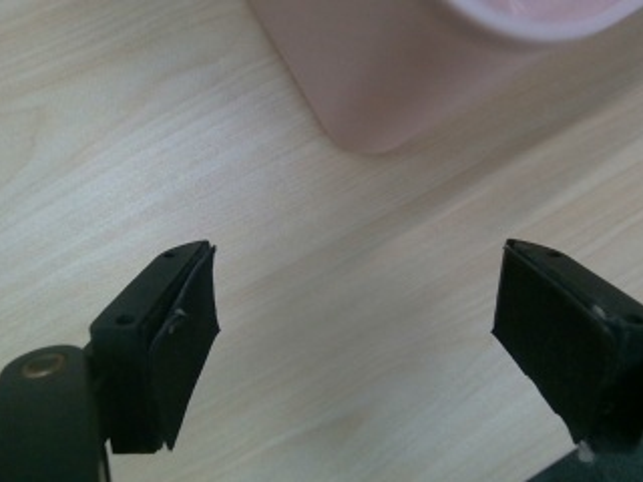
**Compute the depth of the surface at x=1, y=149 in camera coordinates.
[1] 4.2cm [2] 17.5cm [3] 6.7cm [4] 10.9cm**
2

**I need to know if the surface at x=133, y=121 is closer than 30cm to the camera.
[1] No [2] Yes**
2

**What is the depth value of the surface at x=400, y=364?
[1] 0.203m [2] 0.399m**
1

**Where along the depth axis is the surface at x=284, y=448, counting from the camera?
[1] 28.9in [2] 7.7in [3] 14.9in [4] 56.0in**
2

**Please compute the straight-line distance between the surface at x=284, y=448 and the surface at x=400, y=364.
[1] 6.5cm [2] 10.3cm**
1

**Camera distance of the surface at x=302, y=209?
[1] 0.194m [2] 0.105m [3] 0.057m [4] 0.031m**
1

